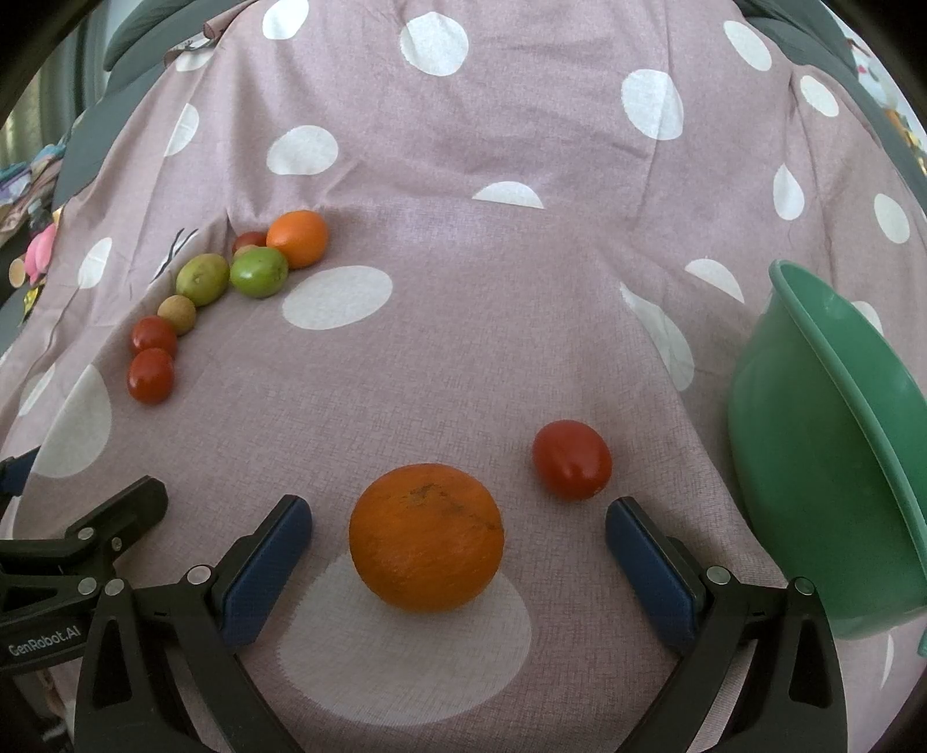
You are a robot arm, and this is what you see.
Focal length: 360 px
Input: Considering the gripper fingers open to 0.013 m, is the red tomato seen at (571, 456) narrow enough to fit between them?
Output: No
Input: Is the orange seen at (426, 537) at a larger or smaller distance from the camera than the red tomato seen at (571, 456)? Say farther or closer.
Output: Closer
Input: If the small tan fruit seen at (178, 309) stays put, which way does the red tomato seen at (571, 456) go to reach it, right or left?
Output: Left
Input: For the small tan fruit seen at (178, 309), the stationary target, which direction must the orange seen at (426, 537) be moved horizontally in the image?
Output: Left
Input: To get the small tan fruit seen at (178, 309) onto the orange seen at (426, 537), is the required image direction down or up?
Output: Down
Input: Would you say the red tomato seen at (571, 456) is farther from the viewer than the small tan fruit seen at (178, 309), or closer to the viewer?
Output: Closer
Input: In the image, to move the small tan fruit seen at (178, 309) to the red tomato seen at (571, 456), is the direction down or up?
Output: Down
